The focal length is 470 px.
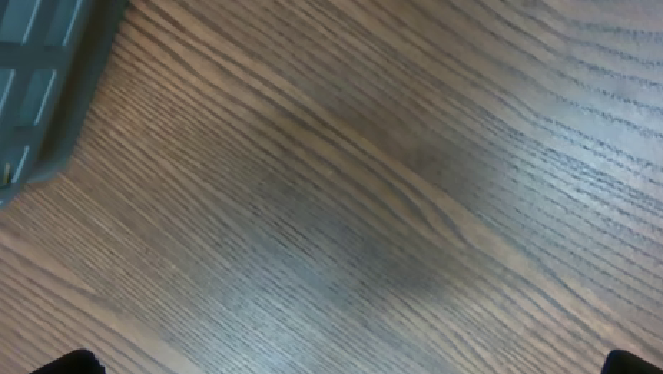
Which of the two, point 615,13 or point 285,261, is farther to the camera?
point 285,261

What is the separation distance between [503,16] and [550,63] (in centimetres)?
3.0

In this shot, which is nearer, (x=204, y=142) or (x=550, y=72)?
(x=550, y=72)

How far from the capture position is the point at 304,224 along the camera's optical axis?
0.240 meters

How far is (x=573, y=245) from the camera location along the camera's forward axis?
0.214 m

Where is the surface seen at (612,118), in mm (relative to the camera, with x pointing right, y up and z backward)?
(124, 30, -203)

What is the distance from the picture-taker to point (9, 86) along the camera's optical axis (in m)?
0.183

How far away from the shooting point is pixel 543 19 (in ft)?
0.671

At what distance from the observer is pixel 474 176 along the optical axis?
22.0 centimetres

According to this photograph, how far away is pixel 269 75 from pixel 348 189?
2.70 inches

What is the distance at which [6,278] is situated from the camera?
28.5 cm

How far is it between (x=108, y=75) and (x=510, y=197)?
0.215 meters

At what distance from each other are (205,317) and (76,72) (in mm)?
141

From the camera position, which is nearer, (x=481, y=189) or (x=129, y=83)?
(x=481, y=189)

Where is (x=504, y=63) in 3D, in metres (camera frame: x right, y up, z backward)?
(0.078, 0.055, -0.210)

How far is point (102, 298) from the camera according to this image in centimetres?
27.3

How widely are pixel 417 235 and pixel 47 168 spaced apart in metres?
0.193

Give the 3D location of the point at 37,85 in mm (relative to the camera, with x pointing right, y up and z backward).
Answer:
(-124, 43, -201)

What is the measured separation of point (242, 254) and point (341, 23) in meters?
0.127

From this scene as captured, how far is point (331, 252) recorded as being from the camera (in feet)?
0.785

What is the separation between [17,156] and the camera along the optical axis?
0.699 feet
